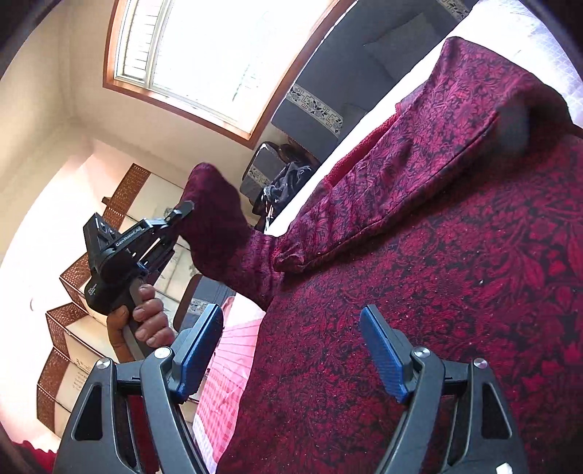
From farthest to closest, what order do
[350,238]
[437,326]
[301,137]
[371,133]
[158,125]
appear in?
[158,125] > [301,137] > [371,133] > [350,238] > [437,326]

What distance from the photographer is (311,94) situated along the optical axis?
3.391ft

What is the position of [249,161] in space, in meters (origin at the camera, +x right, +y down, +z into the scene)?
(-0.343, -0.731, 1.762)

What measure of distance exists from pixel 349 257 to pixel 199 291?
1.54m

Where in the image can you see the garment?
[419,255]

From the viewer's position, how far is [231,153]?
67.84 inches

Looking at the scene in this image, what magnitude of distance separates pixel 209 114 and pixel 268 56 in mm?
682

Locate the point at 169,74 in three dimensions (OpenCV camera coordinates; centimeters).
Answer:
(-107.2, -155.1, 132.9)

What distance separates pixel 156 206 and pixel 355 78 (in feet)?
6.36

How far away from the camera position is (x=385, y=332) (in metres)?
0.08

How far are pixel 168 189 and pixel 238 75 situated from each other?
1.24m

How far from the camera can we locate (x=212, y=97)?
1512 millimetres

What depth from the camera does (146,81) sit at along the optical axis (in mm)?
1290

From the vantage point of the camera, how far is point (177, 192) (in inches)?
76.12

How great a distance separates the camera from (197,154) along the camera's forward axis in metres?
1.79

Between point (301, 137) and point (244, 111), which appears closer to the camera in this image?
point (301, 137)

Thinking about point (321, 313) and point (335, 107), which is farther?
point (335, 107)

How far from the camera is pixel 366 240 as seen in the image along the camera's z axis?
0.700 ft
